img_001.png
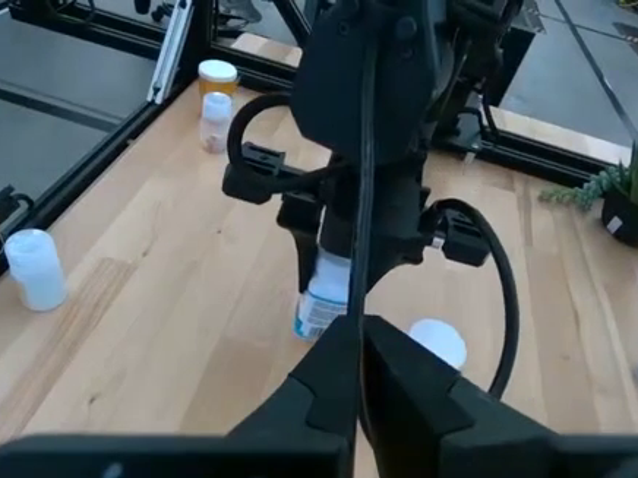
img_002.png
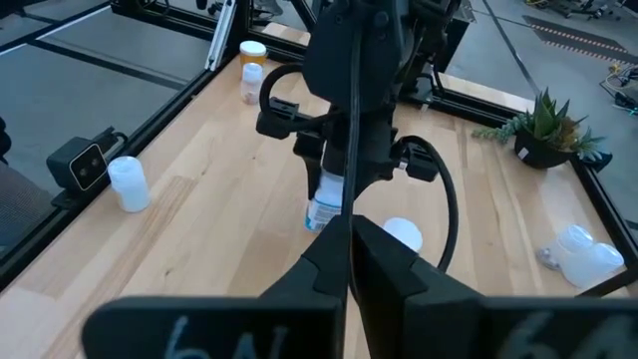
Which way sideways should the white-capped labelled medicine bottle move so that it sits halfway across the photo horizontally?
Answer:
right
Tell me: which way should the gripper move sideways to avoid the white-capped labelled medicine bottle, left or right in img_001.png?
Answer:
right
